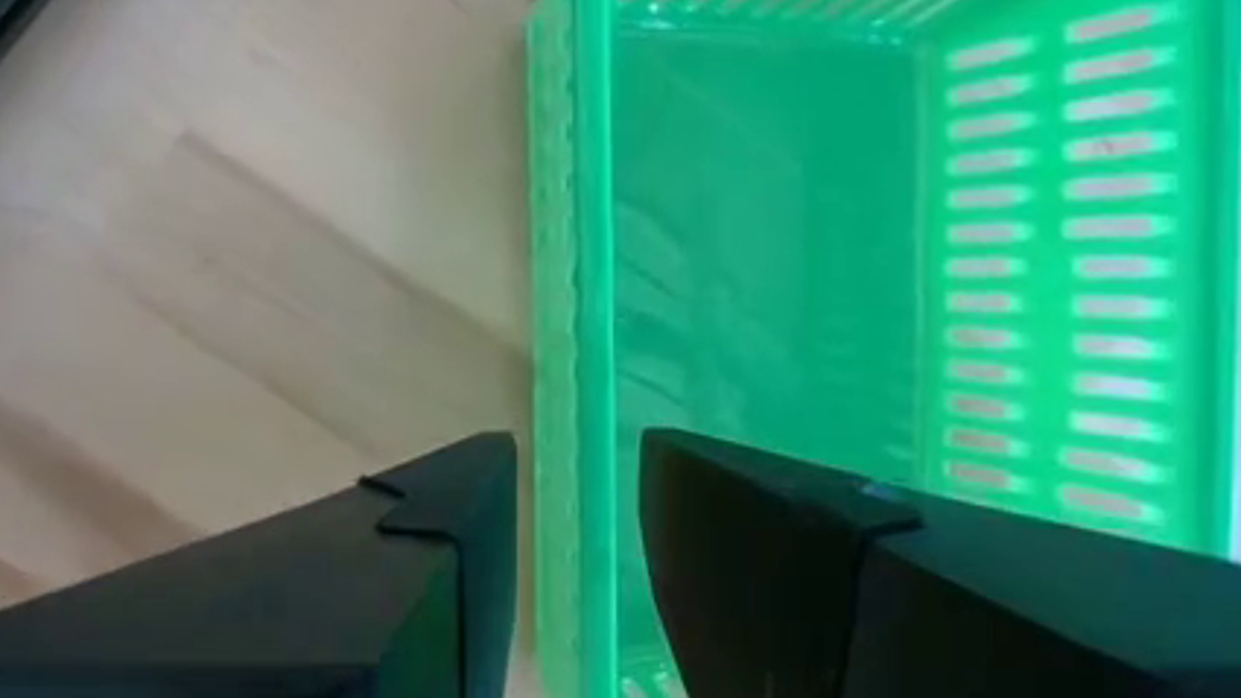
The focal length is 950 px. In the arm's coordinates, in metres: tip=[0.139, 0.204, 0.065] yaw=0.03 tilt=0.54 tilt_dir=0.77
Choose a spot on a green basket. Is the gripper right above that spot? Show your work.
Green basket: at (892, 27)
Spot straight below the gripper: (568, 479)
Offset right in the image ≈ 0.107 m
Offset up in the image ≈ 0.081 m
Image right, in the arm's axes = (cos(yaw), sin(yaw)) = (cos(0.03), sin(0.03)) = (1.000, 0.030)
Image up, in the arm's axes = (-sin(yaw), cos(yaw)) = (-0.030, 1.000)
Move = offset right × image right + offset up × image up = 0.107 × (1.000, 0.030) + 0.081 × (-0.030, 1.000) = (0.105, 0.084) m
Goal = tip + move = (0.139, 0.204) + (0.105, 0.084) = (0.244, 0.288) m
Length of the move = √(0.105² + 0.084²) = 0.134 m
Lined up (within 0.02 m)? 0.134 ≥ 0.02, so no
